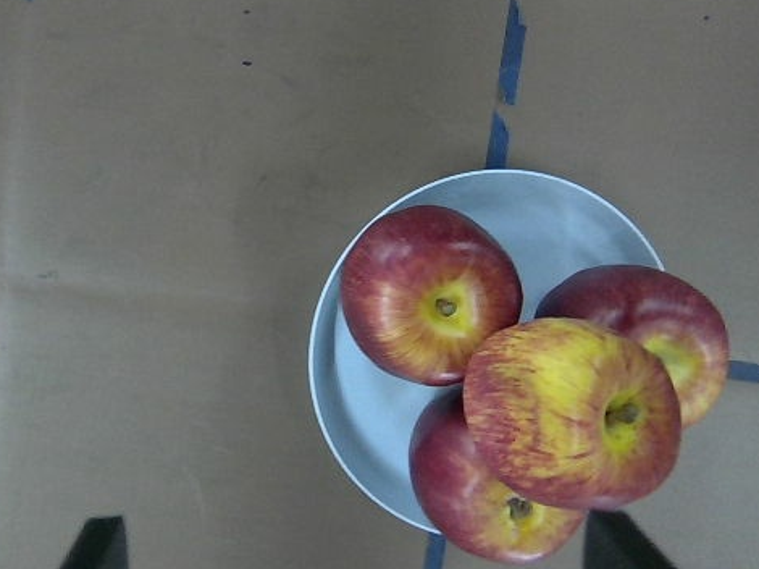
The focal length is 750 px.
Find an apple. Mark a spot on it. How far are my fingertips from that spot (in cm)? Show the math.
Where the fingertips would meet: at (351, 533), depth ≈ 16.0 cm
Apple: at (430, 283), depth ≈ 30.2 cm
Ahead = object depth - fingertip depth = 30.2 - 16.0 = 14.2 cm
Right of the fingertips ≈ 4.3 cm
Down from the fingertips ≈ -4.9 cm
Total distance = sqrt(ahead^2 + right^2 + down^2) = sqrt(14.2^2 + 4.3^2 + (-4.9)^2) = 15.6 cm
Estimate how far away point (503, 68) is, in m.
0.365
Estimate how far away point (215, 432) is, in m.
0.378
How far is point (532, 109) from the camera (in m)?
0.368
